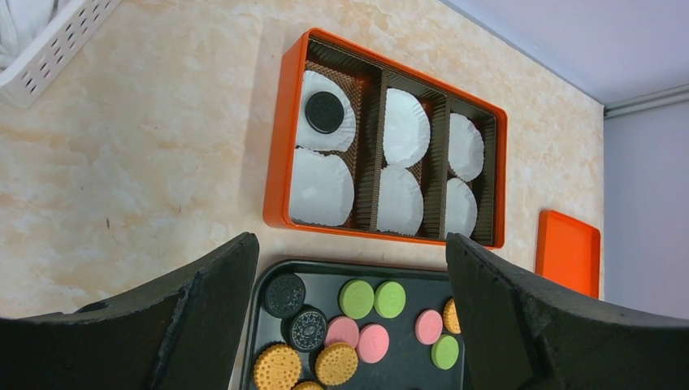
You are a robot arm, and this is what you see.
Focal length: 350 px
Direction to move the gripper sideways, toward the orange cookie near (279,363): left.
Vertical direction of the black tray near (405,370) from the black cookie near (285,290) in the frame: down
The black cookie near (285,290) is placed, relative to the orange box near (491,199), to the left in this shot.
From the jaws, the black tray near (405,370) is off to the right as seen in the photo.
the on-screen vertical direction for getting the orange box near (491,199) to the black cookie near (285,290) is down
